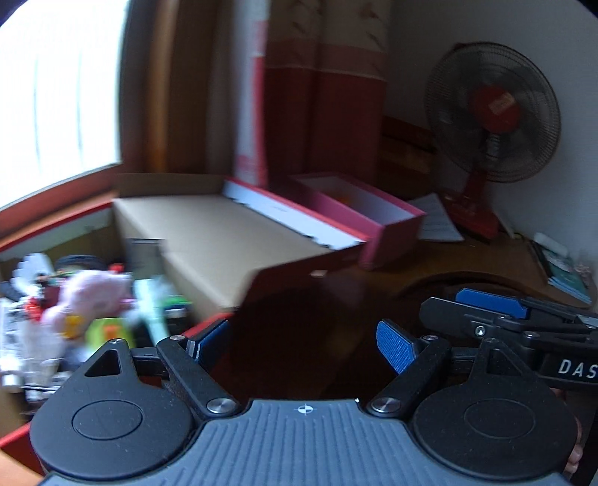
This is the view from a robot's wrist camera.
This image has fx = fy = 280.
estimated depth of the surface at (x=188, y=470) ... 4 cm
estimated depth of the surface at (x=181, y=46) ... 36 cm
estimated depth of the surface at (x=450, y=71) ... 63 cm
estimated depth of the surface at (x=162, y=38) ... 35 cm
estimated depth of the surface at (x=320, y=331) ... 38 cm
estimated depth of the surface at (x=377, y=278) ... 50 cm
